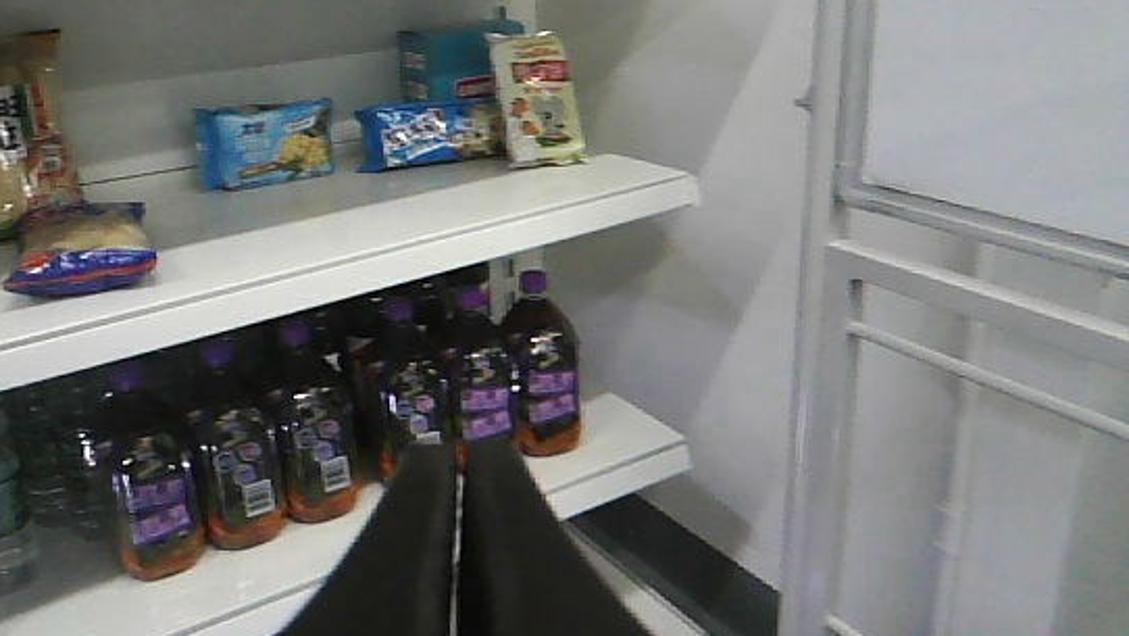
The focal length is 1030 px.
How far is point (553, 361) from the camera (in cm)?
109.6
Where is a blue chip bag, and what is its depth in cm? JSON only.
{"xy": [405, 136], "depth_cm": 114.0}
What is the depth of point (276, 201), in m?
1.05
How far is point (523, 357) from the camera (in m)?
1.09
